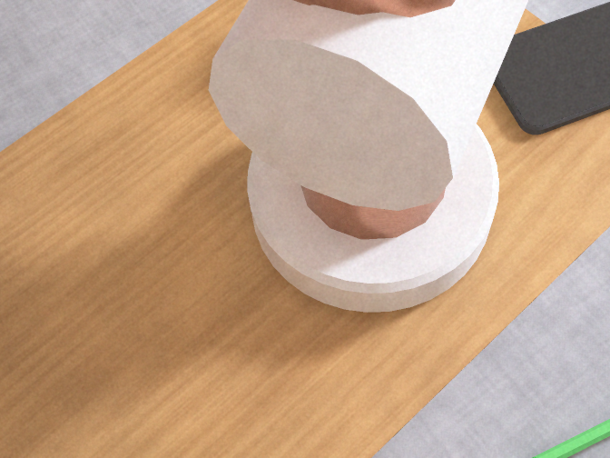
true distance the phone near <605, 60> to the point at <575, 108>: 4 centimetres.
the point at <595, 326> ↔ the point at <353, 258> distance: 14 centimetres.
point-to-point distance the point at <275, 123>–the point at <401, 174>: 6 centimetres.
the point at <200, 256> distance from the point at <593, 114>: 26 centimetres.
